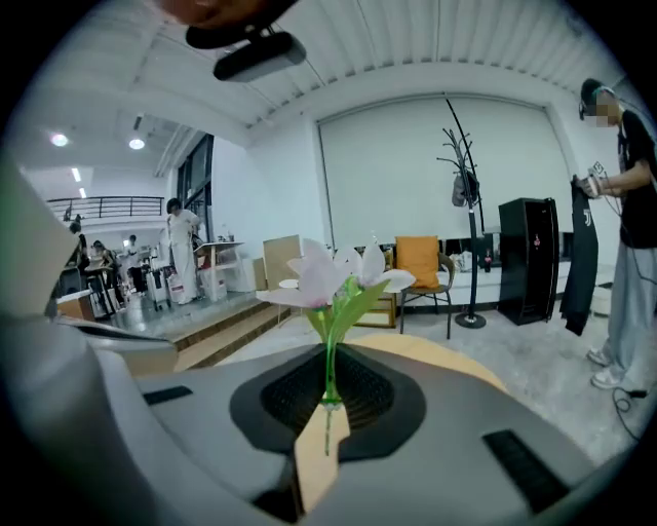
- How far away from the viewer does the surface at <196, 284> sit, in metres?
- 1.970 metres.
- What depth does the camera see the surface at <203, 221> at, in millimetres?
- 3184 millimetres.
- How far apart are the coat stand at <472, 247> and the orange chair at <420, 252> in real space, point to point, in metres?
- 0.469 metres.
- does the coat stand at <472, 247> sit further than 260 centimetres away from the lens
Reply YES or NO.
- NO.
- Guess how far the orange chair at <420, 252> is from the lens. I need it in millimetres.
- 1288 millimetres.
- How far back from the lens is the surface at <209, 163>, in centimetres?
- 292.0 centimetres.
